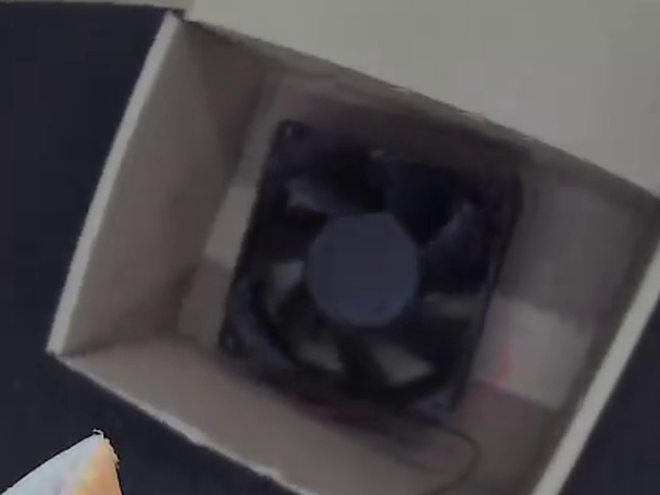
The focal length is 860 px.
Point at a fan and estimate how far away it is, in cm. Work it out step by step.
Pixel: (367, 285)
Edge pixels: (331, 404), (399, 156)
Span in pixels = √((399 − 331)² + (404 − 156)²) = 257 px
Actual span ≈ 9.8 cm
Depth = focal length × actual span / span in pixels = 860 × 9.8 / 257 = 32.8 cm
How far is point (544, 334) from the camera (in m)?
0.324
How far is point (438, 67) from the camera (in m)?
0.229
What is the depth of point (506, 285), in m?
0.325
